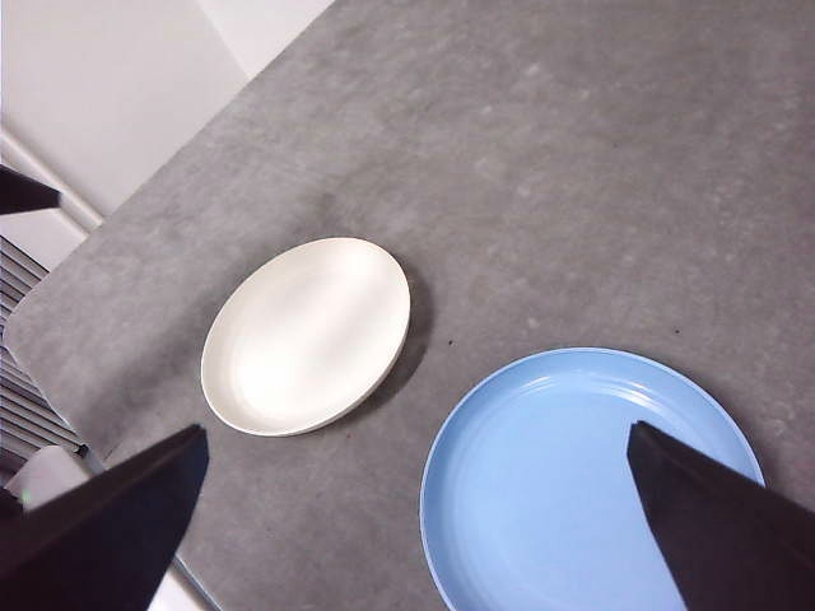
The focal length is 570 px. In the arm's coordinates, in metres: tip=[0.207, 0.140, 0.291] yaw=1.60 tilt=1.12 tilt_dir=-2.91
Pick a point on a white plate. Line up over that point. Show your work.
White plate: at (306, 336)
Where the gripper would land: below the picture
Error right in the picture: about -0.206 m
Error up in the picture: about 0.257 m
Picture right, in the arm's axes = (cos(yaw), sin(yaw)) = (cos(1.60), sin(1.60)) = (-0.029, 1.000)
Picture up, in the arm's axes = (-sin(yaw), cos(yaw)) = (-1.000, -0.029)
Move = error right * picture right + error up * picture up = -0.206 * (-0.029, 1.000) + 0.257 * (-1.000, -0.029) = (-0.251, -0.213) m
New position = tip + move = (0.207, 0.140) + (-0.251, -0.213) = (-0.044, -0.073) m
Length of the move = sqrt((-0.251)^2 + (-0.213)^2) = 0.329 m
Already lined up (within 0.02 m)? 0.329 >= 0.02, so no
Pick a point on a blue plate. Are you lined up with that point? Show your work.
Blue plate: at (581, 490)
Where the gripper would land: below the picture
Error right in the picture: about 0.007 m
Error up in the picture: about 0.090 m
Picture right, in the arm's axes = (cos(yaw), sin(yaw)) = (cos(1.60), sin(1.60)) = (-0.029, 1.000)
Picture up, in the arm's axes = (-sin(yaw), cos(yaw)) = (-1.000, -0.029)
Move = error right * picture right + error up * picture up = 0.007 * (-0.029, 1.000) + 0.090 * (-1.000, -0.029) = (-0.090, 0.004) m
New position = tip + move = (0.207, 0.140) + (-0.090, 0.004) = (0.117, 0.144) m
Length of the move = sqrt((-0.090)^2 + 0.004^2) = 0.090 m
Lined up (within 0.02 m)? 0.090 >= 0.02, so no
